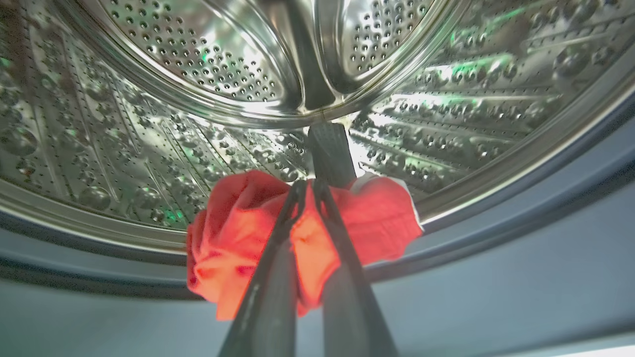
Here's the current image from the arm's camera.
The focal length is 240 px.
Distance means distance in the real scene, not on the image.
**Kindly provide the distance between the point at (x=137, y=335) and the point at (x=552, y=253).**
Approximately 24.1 cm

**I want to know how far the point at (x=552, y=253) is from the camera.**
Approximately 12.8 cm

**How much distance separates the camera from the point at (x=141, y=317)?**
Approximately 14.4 cm

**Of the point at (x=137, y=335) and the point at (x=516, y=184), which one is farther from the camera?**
The point at (x=516, y=184)

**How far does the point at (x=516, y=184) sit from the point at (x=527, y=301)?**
Approximately 7.2 cm

